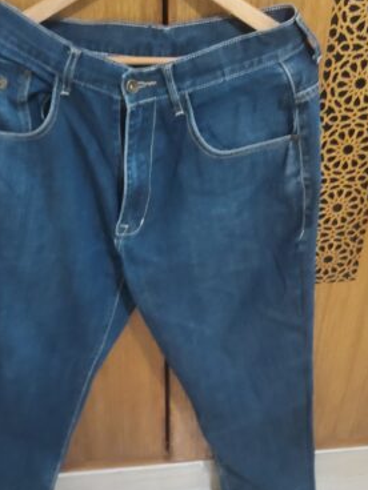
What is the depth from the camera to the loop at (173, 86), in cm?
56.6
